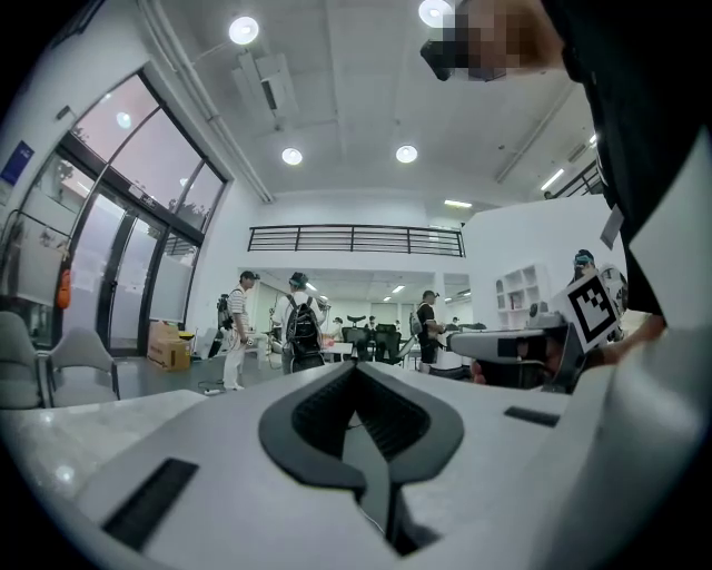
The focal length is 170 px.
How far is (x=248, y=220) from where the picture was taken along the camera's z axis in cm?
449.0

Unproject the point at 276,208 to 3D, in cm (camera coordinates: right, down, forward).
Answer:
(-251.0, -232.7, 487.1)

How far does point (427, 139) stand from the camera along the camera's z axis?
3.62m

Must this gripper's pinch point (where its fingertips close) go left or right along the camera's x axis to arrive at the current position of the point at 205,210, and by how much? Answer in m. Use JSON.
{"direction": "left", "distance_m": 3.678}

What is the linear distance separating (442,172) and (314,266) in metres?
5.08

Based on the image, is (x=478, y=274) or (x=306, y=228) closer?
(x=478, y=274)

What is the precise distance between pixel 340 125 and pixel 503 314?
5552 millimetres

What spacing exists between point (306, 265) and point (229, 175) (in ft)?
10.70

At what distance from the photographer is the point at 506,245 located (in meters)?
2.53

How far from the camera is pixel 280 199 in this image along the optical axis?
496.1 cm

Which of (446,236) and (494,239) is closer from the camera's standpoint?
(494,239)

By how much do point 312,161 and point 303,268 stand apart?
3.28m

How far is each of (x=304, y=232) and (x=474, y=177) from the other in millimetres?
6009

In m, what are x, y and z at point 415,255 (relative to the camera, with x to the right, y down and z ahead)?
(1.640, -0.691, 4.349)

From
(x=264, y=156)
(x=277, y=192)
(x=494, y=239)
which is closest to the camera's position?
(x=494, y=239)

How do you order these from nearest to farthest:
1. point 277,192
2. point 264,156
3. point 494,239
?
point 494,239
point 264,156
point 277,192

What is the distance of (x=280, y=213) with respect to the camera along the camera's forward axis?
15.806ft

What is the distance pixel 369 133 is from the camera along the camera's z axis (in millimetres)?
3621

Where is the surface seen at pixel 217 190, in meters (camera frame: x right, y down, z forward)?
(-3.617, -2.383, 3.379)

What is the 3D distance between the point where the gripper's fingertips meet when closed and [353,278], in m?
4.98

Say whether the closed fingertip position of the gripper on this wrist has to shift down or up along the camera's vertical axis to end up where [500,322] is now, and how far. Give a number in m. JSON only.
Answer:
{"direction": "down", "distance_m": 0.726}

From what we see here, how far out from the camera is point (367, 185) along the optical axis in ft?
15.70

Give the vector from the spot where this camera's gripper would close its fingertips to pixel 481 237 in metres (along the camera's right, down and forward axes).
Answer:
(2.903, -1.054, 3.162)

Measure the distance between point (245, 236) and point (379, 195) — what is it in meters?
4.34

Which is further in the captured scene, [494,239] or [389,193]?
[389,193]

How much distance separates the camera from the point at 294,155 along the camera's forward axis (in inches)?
137.96

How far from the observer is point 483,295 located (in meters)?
3.12
